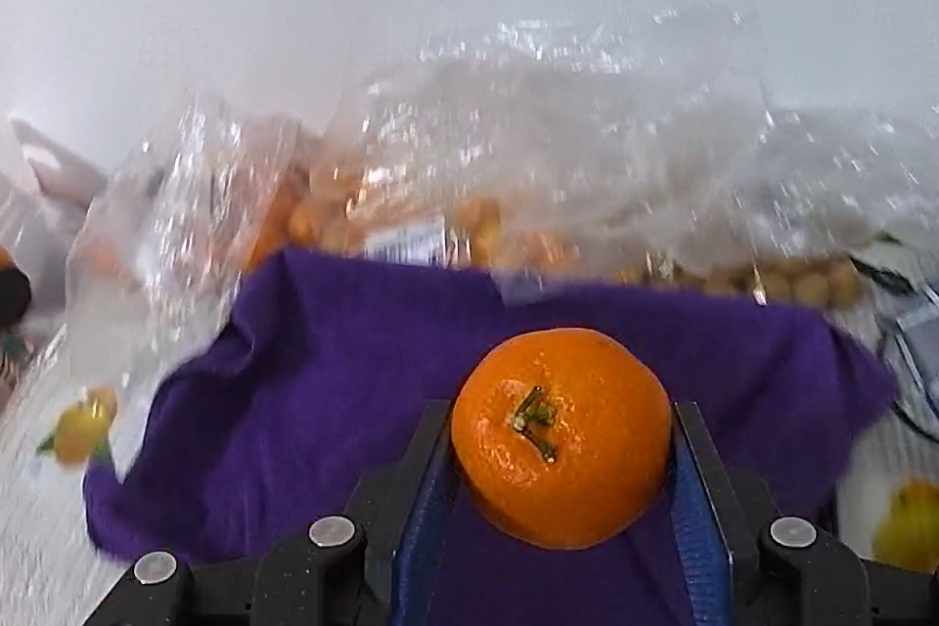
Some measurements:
Quick one: is the large orange at (x=558, y=418) under 0.06 m wide?
Options: Yes | No
Yes
which one is more distant the purple towel at (x=313, y=386) or the large orange at (x=558, y=418)
Options: the large orange | the purple towel
the purple towel
What's the straight distance from the large orange at (x=558, y=418) over to the purple towel at (x=313, y=386)?
Options: 0.263 m | 0.485 m
0.263 m
